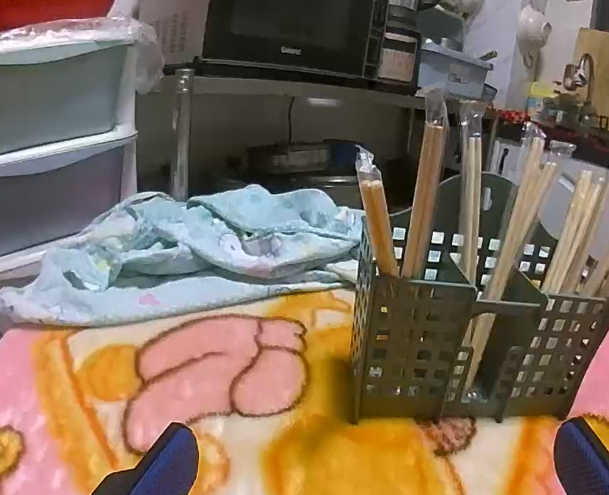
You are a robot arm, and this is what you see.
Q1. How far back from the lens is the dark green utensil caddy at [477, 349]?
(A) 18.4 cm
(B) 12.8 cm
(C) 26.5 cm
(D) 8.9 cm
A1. (C) 26.5 cm

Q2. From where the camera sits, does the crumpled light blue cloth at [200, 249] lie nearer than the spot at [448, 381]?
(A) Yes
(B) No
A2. (B) No

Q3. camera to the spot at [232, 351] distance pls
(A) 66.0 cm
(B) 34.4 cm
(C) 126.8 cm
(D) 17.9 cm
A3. (B) 34.4 cm

